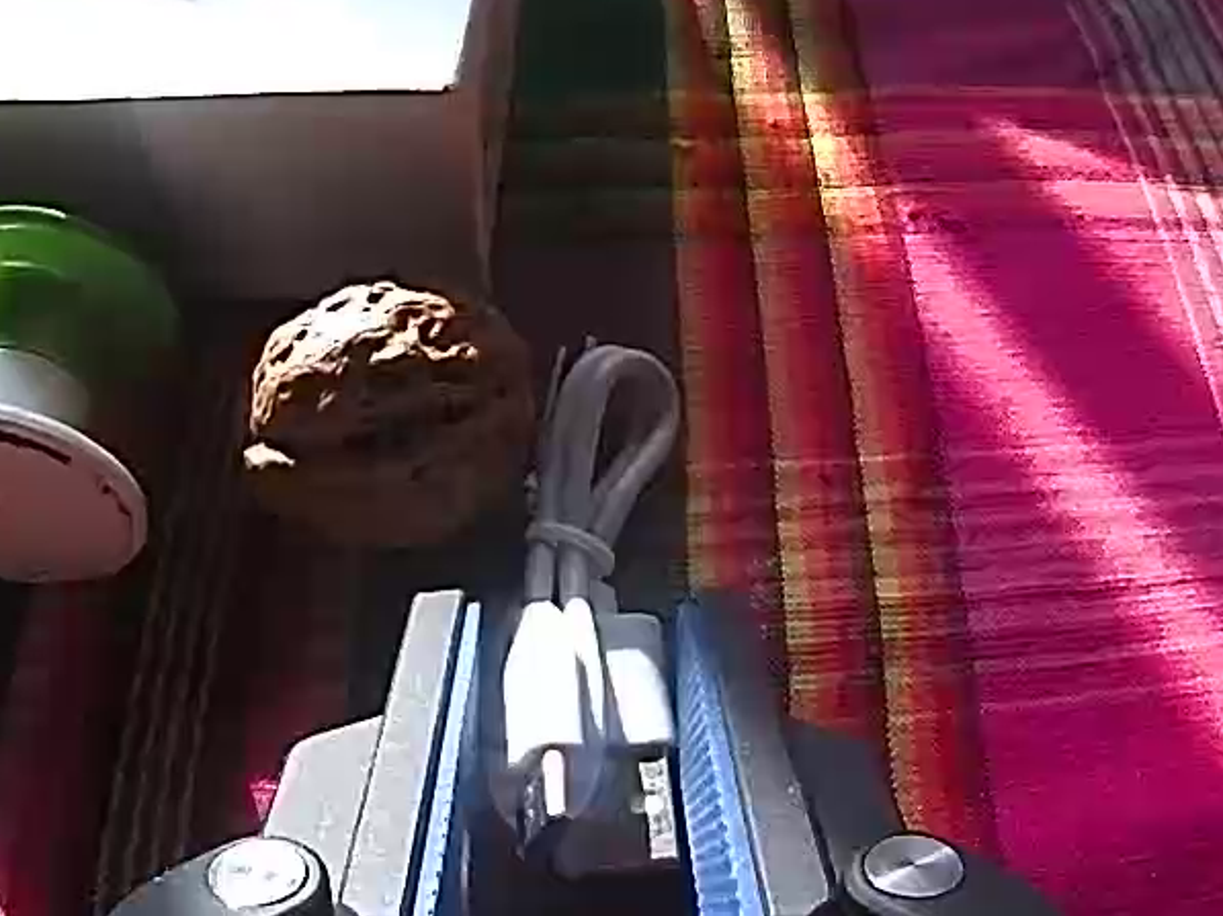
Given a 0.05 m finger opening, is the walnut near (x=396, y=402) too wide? no
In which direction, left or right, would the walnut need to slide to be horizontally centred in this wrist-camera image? right
